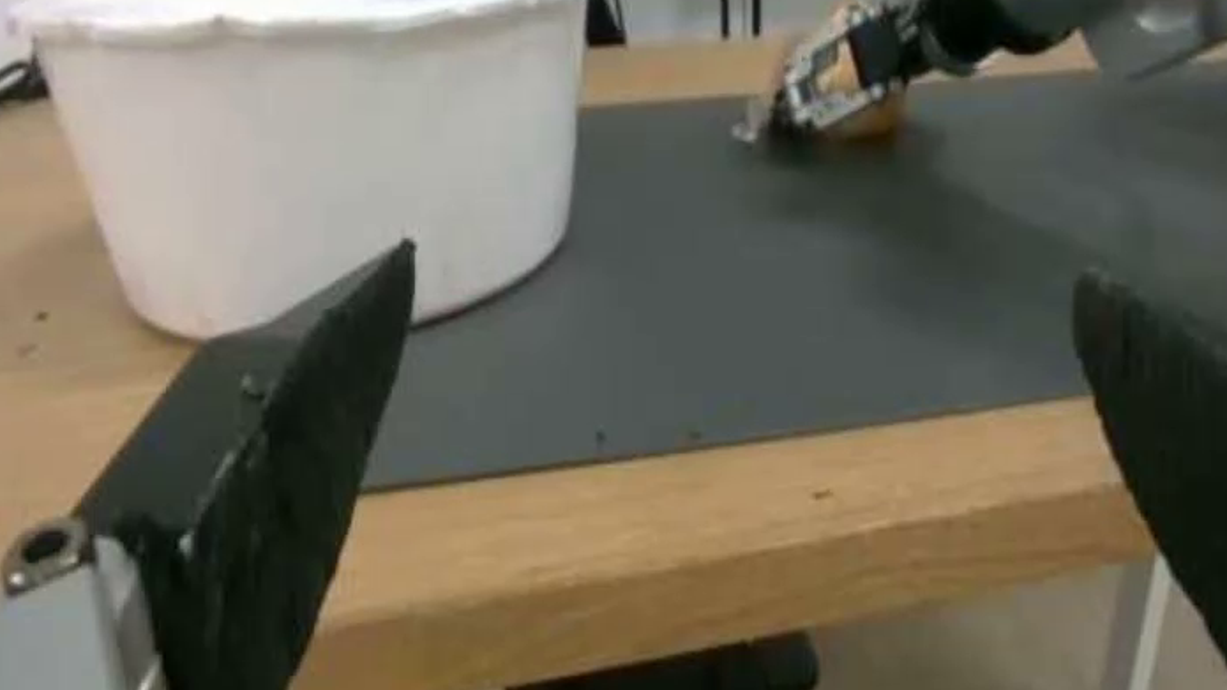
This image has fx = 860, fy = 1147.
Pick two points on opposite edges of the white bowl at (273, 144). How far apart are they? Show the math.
Physical size: about 17.9 cm
Edges: (75, 161), (573, 120)
Size in the image = sqrt((573 - 75)^2 + (161 - 120)^2) = 500 px
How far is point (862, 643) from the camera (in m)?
1.338
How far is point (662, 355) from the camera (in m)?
0.304
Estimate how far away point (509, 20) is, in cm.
29.8
